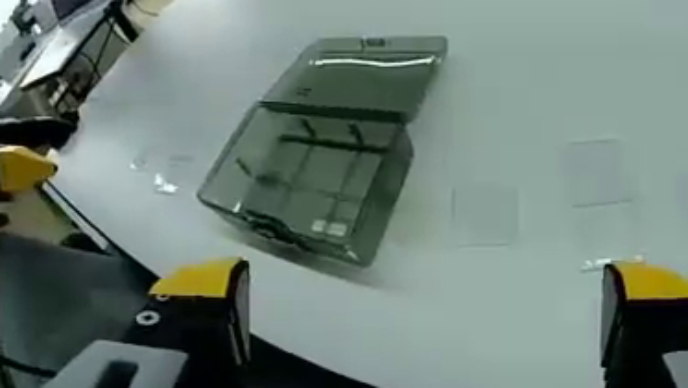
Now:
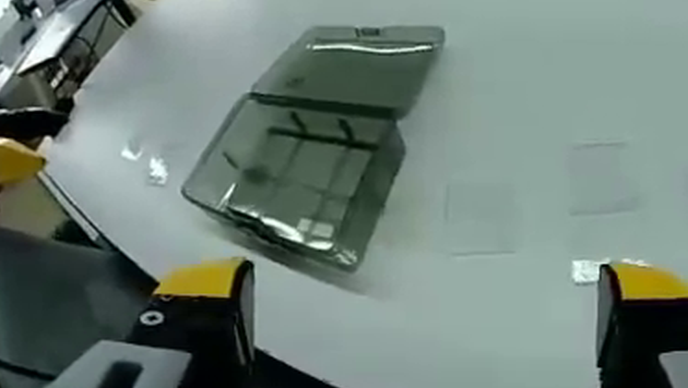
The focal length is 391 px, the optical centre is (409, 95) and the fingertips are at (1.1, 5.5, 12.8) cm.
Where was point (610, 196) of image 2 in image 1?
[610, 193]
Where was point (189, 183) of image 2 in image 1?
[204, 188]
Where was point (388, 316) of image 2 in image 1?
[400, 310]
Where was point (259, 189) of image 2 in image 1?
[271, 193]
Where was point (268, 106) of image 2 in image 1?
[279, 113]
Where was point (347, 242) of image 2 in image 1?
[360, 240]
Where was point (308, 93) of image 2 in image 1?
[318, 100]
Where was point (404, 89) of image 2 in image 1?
[411, 96]
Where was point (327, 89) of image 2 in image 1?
[336, 97]
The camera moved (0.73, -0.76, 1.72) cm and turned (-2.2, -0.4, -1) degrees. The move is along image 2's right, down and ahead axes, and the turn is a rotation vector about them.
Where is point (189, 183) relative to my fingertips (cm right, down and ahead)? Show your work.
Same point in image 1: (204, 188)
Lens distortion: too large to triangulate
Depth by eye ≈ 28.9 cm
Right of the camera ≈ -18.8 cm
Down from the camera ≈ 7.5 cm
From the fingertips = (right, down, depth) - fingertips = (-18.8, 7.5, 28.9) - (1.1, 5.5, 12.8) = (-19.9, 2.0, 16.1) cm
Between the fingers? no
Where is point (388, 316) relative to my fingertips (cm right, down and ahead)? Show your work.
Same point in image 1: (400, 310)
Lens distortion: too large to triangulate
Depth by eye ≈ 22.5 cm
Right of the camera ≈ -1.4 cm
Down from the camera ≈ 14.4 cm
From the fingertips = (right, down, depth) - fingertips = (-1.4, 14.4, 22.5) - (1.1, 5.5, 12.8) = (-2.5, 8.9, 9.7) cm
Between the fingers? no
